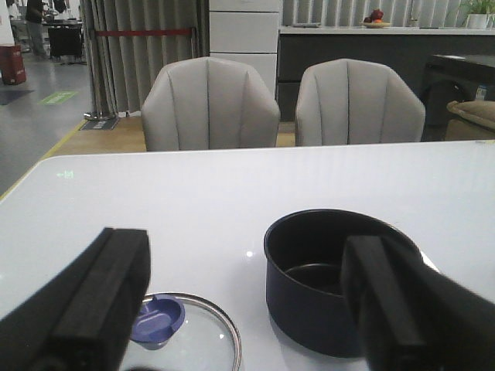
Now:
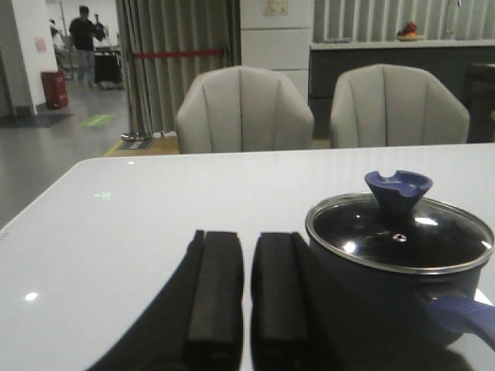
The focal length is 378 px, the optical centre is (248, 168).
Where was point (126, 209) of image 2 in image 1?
[92, 214]
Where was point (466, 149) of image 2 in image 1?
[420, 148]
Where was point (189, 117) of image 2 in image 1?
[156, 108]
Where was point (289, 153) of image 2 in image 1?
[255, 151]
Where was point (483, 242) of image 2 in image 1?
hidden
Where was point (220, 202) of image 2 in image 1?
[186, 206]
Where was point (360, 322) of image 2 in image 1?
on the gripper
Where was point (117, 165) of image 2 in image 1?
[82, 163]
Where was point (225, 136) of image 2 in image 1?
[192, 127]
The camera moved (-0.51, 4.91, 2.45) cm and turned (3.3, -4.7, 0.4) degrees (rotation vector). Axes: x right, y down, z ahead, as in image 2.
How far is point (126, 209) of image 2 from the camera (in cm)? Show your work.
Match in image 1: (92, 214)
Lens distortion: small
Without the rotation = (92, 214) rotated by (-3.3, 4.7, -0.4) degrees = (126, 236)
Shift in y = 236 - 209 = 27 px
Pixels from centre = 236 - 168 = 68 px
Depth = (focal length · move down - pixels from centre · move ahead) / shift = (378 · 4.91 - 68 · 2.45) / 27 = (1855.98 - 166.6) / 27 = 1689.38 / 27 = 62.6 cm
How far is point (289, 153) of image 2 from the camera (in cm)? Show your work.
Match in image 1: (255, 151)
Lens distortion: small
Without the rotation = (255, 151) rotated by (-3.3, 4.7, -0.4) degrees = (286, 173)
Shift in y = 173 - 153 = 20 px
Pixels from centre = 173 - 168 = 5 px
Depth = (focal length · move down - pixels from centre · move ahead) / shift = (378 · 4.91 - 5 · 2.45) / 20 = (1855.98 - 12.25) / 20 = 1843.73 / 20 = 92.2 cm
